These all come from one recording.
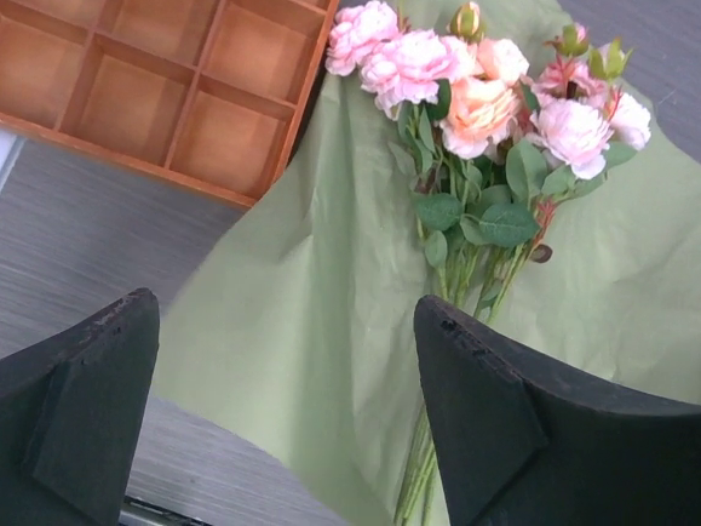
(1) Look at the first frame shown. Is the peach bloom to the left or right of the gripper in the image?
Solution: right
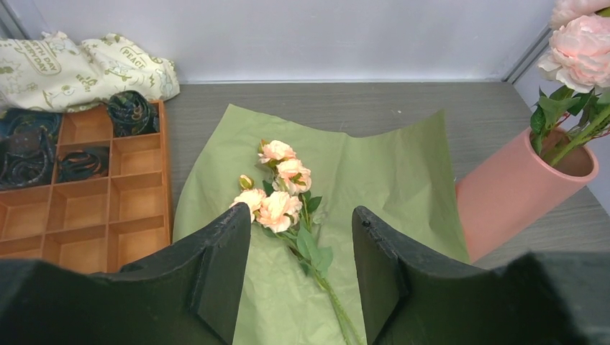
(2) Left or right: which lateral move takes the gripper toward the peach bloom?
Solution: right
